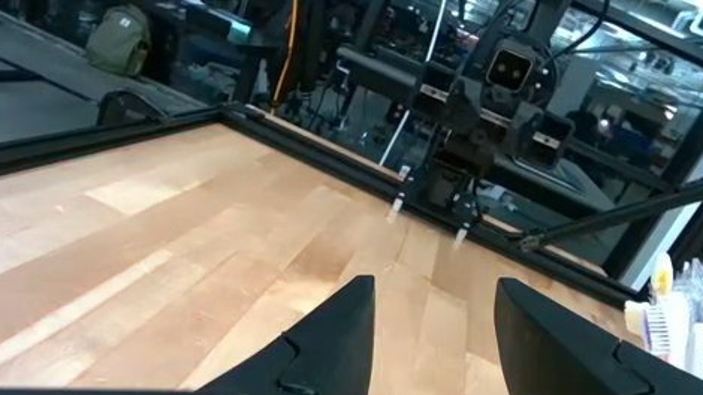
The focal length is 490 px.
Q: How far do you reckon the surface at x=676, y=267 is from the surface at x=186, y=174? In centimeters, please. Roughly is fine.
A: Roughly 70 centimeters in a straight line.
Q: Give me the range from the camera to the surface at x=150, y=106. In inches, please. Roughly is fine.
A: The depth is 25 inches.
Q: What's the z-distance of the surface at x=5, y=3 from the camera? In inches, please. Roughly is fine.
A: 158 inches, roughly.
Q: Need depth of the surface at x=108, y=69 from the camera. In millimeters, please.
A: About 3709 millimeters.
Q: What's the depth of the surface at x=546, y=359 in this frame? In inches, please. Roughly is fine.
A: Approximately 3 inches.
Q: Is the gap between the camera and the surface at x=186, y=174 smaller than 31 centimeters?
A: Nope.
